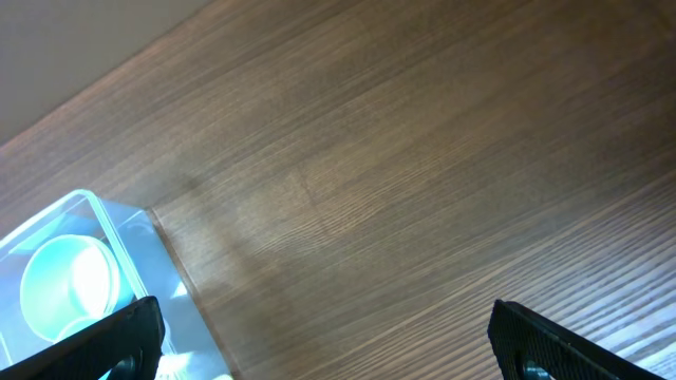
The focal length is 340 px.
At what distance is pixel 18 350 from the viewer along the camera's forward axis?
382mm

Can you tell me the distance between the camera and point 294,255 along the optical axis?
416mm

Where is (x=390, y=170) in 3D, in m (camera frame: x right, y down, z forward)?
(0.067, -0.022, 0.414)

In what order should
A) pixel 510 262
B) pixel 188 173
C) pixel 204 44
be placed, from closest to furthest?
pixel 510 262
pixel 188 173
pixel 204 44

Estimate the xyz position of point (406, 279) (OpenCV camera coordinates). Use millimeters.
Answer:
(81, 103, 390)

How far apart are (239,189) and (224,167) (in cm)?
3.7

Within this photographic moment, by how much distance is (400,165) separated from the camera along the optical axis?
16.25 inches

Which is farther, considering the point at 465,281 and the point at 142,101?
the point at 142,101

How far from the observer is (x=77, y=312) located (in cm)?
43.1

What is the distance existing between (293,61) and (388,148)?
0.578ft

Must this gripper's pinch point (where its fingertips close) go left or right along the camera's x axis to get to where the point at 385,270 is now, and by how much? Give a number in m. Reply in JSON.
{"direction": "right", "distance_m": 0.058}

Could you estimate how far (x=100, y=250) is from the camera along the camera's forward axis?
395 millimetres

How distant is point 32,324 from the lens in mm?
393

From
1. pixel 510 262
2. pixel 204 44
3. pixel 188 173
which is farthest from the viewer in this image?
pixel 204 44

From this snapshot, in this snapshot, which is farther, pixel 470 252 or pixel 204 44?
pixel 204 44

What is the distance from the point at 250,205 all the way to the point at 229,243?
54 mm

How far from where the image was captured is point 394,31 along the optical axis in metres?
0.443

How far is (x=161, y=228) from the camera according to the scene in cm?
45.1

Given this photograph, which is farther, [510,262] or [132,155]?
[132,155]

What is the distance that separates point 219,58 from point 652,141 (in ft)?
1.761

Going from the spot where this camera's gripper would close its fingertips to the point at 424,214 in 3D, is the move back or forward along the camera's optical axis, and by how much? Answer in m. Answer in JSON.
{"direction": "forward", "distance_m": 0.304}

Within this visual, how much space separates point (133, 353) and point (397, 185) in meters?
0.353

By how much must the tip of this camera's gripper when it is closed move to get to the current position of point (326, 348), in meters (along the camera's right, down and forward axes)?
(-0.009, 0.149, 0.297)

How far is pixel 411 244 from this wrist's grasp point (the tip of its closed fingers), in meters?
0.315

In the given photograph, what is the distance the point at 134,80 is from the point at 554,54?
0.560 metres

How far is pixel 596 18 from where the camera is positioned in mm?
404

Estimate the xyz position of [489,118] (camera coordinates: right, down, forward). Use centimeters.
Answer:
(18.3, -8.3, 40.5)
